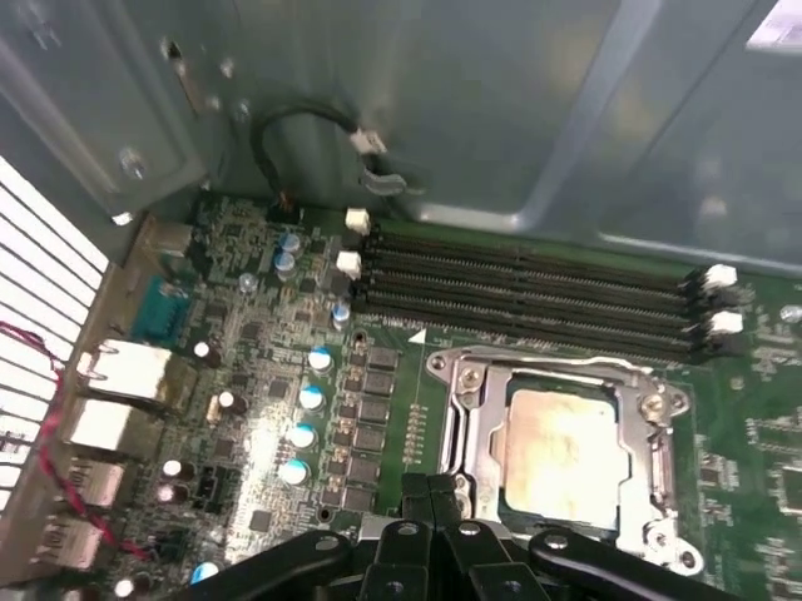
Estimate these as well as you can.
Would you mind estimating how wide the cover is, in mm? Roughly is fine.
About 48mm, judging by the image.
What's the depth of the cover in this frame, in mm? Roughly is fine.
That's 178mm.
